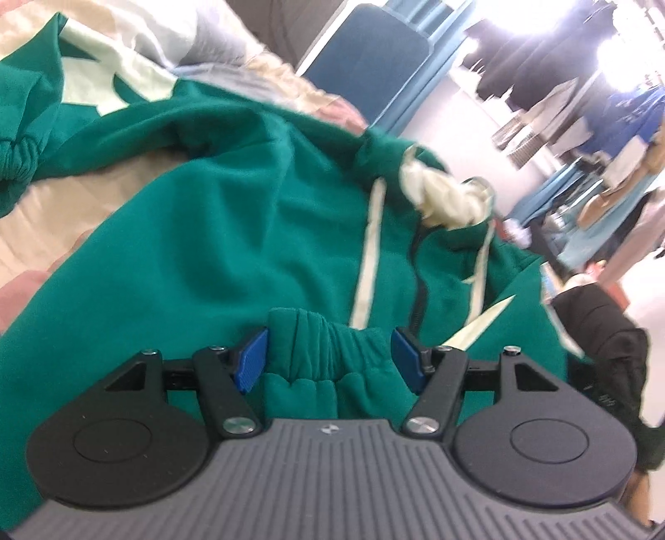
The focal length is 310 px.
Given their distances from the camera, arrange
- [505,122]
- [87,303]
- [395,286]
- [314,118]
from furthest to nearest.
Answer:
[505,122]
[314,118]
[395,286]
[87,303]

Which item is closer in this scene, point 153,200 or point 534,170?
point 153,200

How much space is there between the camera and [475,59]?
52.07 inches

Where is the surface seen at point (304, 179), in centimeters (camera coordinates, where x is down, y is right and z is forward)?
(-9.4, -3.3, 36.4)

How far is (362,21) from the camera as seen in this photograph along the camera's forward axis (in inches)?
38.65

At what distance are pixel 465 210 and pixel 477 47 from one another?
4.689 feet

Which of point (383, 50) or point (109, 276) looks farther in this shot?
point (383, 50)

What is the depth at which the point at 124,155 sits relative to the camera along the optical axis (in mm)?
210

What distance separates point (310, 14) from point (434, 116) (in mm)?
1176

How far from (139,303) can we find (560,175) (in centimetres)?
232.8

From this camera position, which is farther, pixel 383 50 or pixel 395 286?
pixel 383 50

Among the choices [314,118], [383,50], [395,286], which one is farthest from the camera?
[383,50]

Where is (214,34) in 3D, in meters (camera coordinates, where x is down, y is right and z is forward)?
(-0.370, -0.193, 0.387)

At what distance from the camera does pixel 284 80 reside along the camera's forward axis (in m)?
0.580

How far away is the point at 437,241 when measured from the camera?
43.9cm

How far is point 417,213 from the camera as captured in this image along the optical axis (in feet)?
1.387

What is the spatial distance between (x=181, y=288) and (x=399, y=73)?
123.6 cm

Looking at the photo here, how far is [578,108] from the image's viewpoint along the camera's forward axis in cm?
109.1

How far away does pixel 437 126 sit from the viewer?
1907mm

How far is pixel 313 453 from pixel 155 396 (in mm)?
42

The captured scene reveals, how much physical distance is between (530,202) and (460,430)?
2408 millimetres

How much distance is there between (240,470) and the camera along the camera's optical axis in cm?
4.4

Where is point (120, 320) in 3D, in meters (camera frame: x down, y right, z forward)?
(0.032, -0.110, 0.132)
